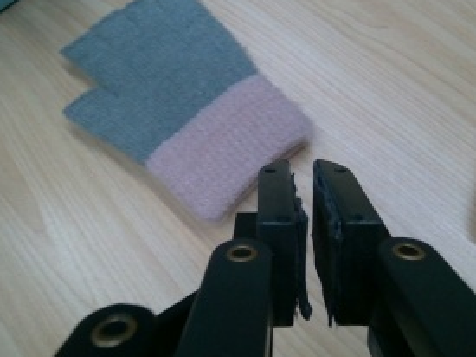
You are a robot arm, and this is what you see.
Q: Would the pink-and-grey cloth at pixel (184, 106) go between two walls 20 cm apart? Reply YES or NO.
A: YES
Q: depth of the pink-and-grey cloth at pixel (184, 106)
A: Depth: 8.3 in.
